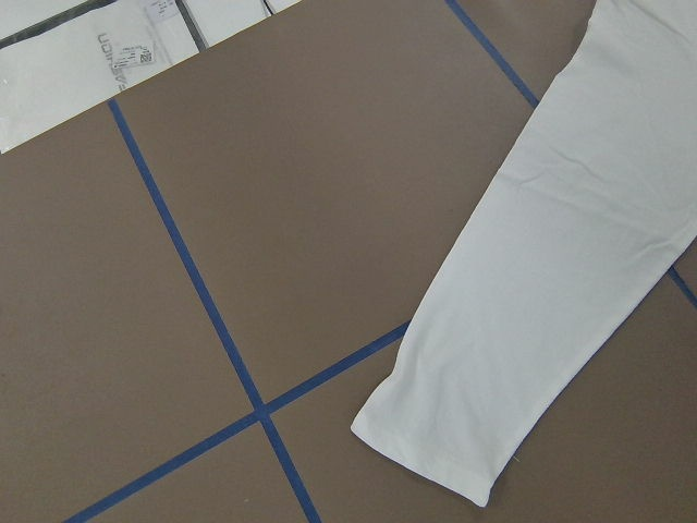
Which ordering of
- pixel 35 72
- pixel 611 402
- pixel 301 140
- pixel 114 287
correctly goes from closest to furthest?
1. pixel 611 402
2. pixel 114 287
3. pixel 301 140
4. pixel 35 72

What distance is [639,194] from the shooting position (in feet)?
1.653

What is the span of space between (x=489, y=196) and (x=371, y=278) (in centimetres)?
14.7

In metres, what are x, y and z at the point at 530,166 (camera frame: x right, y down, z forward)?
(0.187, -0.101, 0.522)

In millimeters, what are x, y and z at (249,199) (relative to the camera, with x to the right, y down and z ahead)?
(-104, -68, 533)

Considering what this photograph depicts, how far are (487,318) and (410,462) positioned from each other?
148mm

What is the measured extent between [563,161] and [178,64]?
1.460 ft

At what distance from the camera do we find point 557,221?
0.502 meters

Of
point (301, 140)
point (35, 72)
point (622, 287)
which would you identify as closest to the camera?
point (622, 287)

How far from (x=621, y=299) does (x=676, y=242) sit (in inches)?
3.22

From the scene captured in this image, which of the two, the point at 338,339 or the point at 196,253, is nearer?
the point at 338,339

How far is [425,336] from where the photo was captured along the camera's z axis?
0.476 meters

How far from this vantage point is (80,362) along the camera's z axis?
49.3 centimetres

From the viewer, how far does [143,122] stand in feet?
1.875

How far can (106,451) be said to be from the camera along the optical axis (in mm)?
466

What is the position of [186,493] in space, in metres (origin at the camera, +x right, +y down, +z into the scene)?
(-0.144, 0.204, 0.451)

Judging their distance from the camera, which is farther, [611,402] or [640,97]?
[640,97]

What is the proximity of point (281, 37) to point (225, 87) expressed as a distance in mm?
90

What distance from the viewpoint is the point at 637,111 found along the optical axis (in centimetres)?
53.1

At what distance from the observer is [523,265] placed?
49.1 centimetres

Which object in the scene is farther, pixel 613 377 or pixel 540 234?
pixel 540 234

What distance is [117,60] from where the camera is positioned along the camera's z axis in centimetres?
73.0

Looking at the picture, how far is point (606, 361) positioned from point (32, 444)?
21.12 inches
